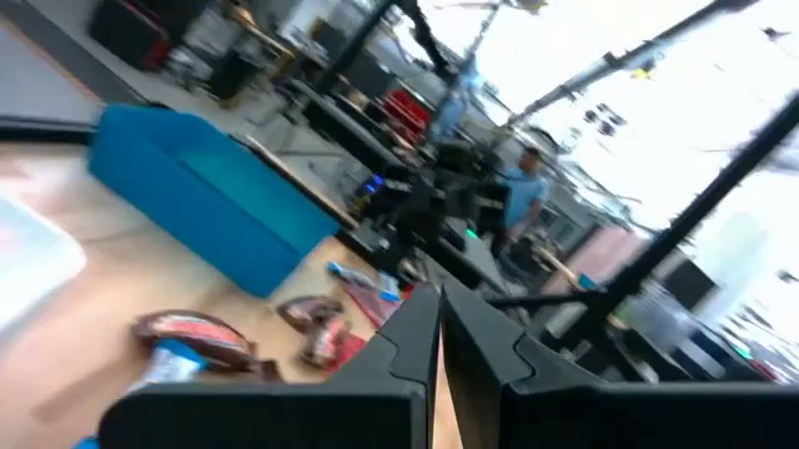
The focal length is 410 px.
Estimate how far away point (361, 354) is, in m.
0.066
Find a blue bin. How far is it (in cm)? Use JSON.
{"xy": [187, 175], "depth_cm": 39.7}
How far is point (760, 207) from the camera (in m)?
3.041
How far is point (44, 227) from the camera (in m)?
0.208
